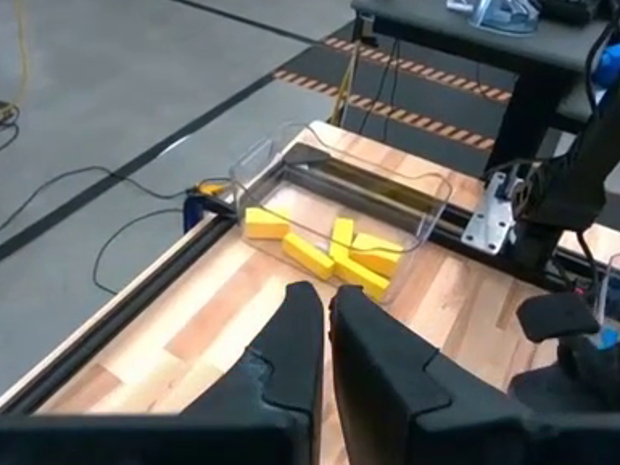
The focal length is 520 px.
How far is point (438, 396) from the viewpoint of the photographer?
63 mm

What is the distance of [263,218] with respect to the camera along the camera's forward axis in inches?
27.44

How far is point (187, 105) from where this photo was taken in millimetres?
2624

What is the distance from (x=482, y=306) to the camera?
666 mm

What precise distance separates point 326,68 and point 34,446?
3164 millimetres

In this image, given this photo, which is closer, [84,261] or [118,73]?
[84,261]

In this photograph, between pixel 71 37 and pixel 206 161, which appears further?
pixel 71 37

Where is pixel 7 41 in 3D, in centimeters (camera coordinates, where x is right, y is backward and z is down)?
(-183.7, -300.1, -116.1)

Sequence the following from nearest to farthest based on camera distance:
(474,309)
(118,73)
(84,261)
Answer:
1. (474,309)
2. (84,261)
3. (118,73)

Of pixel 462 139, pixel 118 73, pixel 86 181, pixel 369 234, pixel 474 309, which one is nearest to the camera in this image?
pixel 474 309

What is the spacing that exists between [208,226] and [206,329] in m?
0.160

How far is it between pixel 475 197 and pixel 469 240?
11.8cm

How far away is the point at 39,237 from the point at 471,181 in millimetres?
1609

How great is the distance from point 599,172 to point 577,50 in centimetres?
46.2

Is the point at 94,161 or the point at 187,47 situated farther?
the point at 187,47

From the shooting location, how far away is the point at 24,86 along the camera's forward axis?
263.4 centimetres

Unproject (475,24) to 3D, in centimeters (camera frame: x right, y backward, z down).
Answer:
(30.5, -96.7, -38.4)

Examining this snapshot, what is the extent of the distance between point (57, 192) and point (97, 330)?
169.5cm

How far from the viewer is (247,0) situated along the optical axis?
12.377 ft

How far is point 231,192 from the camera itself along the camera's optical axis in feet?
2.419

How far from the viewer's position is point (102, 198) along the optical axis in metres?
2.045

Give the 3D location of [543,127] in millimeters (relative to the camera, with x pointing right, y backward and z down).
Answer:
(437, -997, -197)

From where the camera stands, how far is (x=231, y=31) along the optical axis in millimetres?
3346
